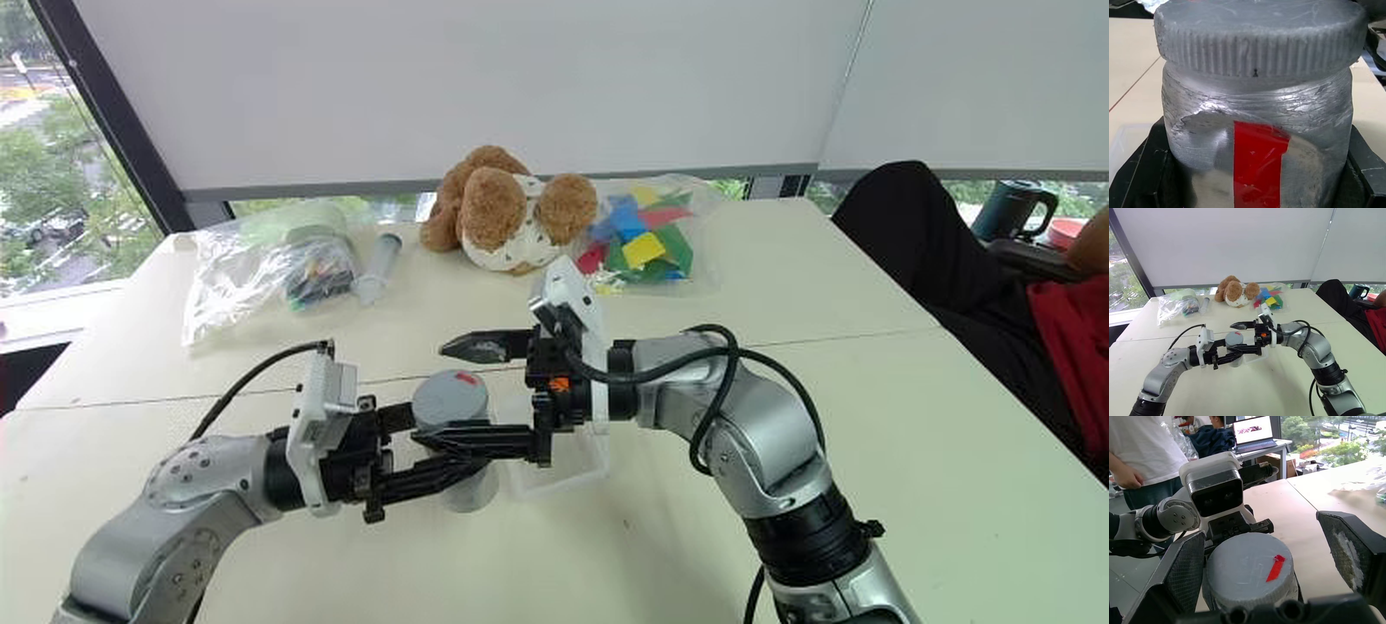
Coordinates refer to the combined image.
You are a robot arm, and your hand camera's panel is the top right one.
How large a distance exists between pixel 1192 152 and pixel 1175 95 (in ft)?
0.05

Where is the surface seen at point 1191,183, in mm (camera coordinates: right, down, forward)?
(-15, 21, 67)

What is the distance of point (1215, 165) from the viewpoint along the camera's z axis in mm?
61

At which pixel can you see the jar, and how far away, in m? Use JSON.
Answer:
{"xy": [1257, 136], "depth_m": 0.057}

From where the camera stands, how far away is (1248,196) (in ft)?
0.21

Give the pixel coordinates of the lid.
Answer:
(1260, 30)

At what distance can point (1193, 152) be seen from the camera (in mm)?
61

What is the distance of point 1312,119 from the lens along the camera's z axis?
0.06m

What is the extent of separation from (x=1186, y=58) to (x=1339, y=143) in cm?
4.1

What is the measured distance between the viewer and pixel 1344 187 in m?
0.07

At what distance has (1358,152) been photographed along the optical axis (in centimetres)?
7.0

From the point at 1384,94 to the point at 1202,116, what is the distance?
0.38m

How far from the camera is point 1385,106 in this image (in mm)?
353

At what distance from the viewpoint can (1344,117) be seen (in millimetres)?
63

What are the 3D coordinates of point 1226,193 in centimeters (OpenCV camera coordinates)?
(-0.5, 2.2, 6.3)
